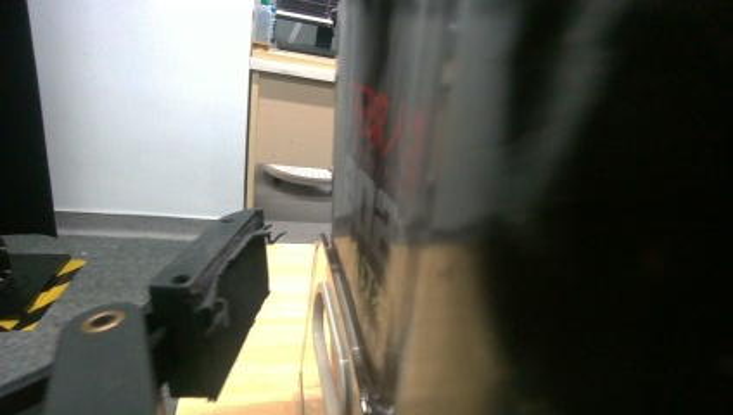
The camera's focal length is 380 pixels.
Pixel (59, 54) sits 3.9 feet from the camera.
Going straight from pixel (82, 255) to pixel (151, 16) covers 2.8 feet.
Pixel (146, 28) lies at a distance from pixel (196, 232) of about 2.5 feet.
